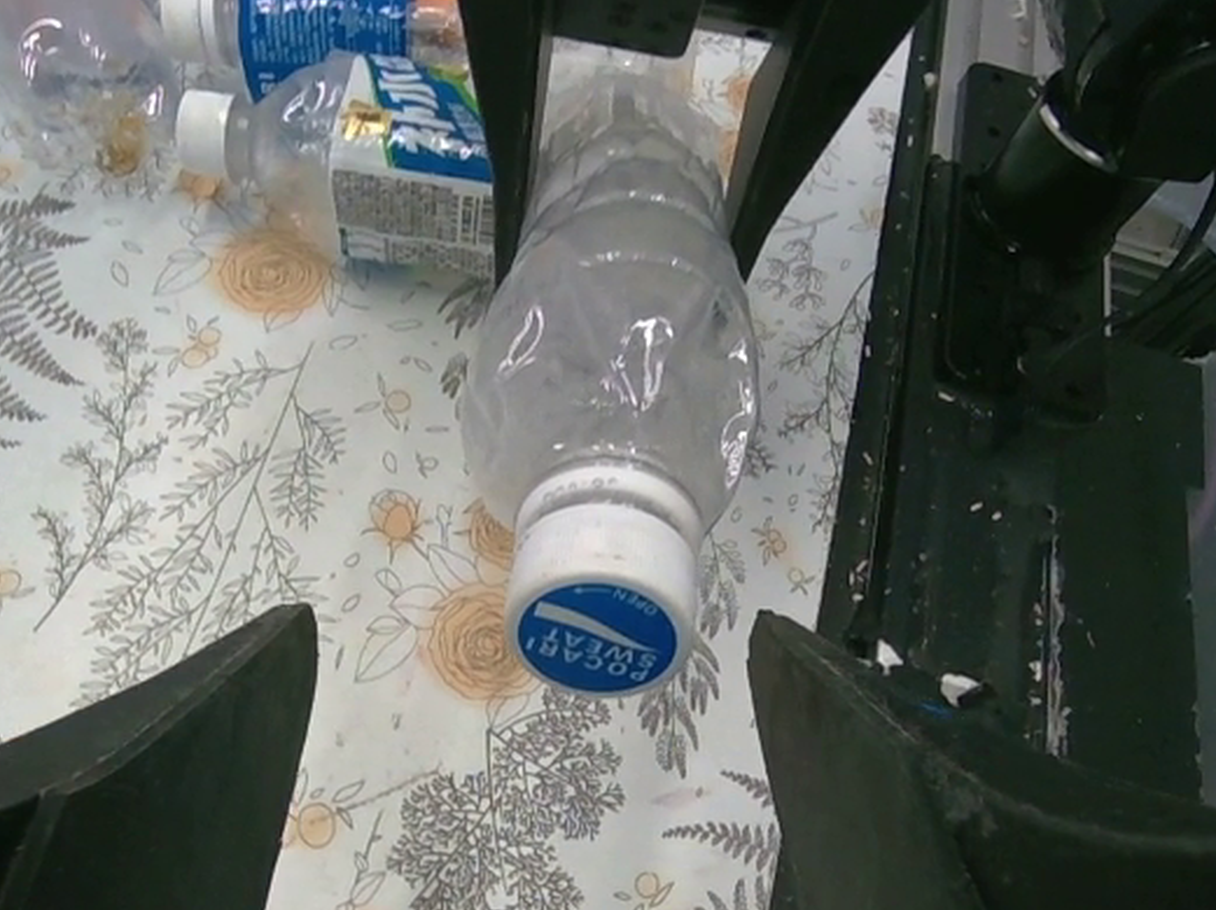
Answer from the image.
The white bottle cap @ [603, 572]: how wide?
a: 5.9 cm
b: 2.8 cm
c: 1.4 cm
b
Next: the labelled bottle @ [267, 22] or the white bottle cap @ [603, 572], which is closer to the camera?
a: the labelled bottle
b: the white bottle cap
b
